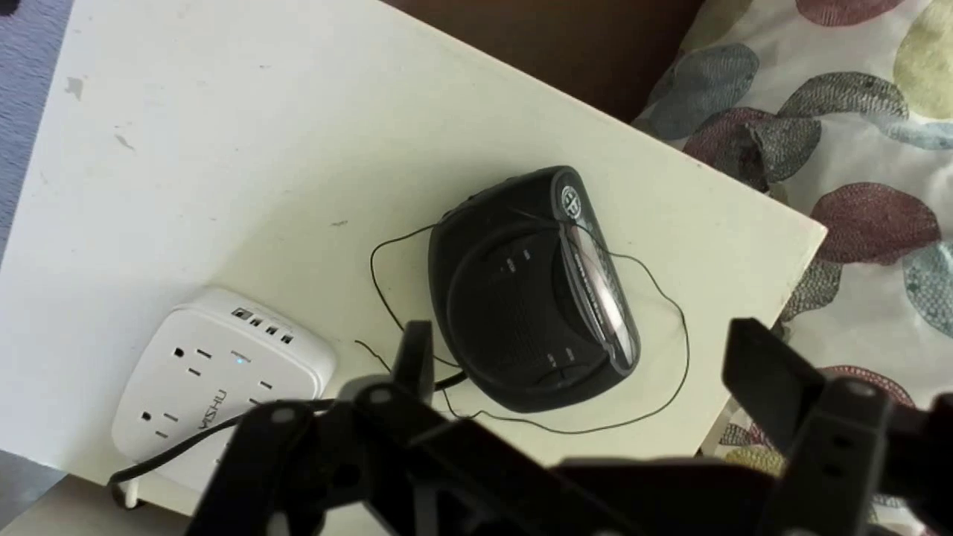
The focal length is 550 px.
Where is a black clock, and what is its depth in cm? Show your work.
Position in the image: (520, 298)
Edge pixels: (487, 189), (568, 406)
Span in the image = √((568 - 487)² + (406 - 189)²) = 232 px
Real span ≈ 13.5 cm
Distance from the camera = focal length · real span / span in the image = 550 · 13.5 / 232 = 32.0 cm
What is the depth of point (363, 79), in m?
0.313
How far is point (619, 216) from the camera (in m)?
0.334
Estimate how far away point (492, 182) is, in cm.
32.7
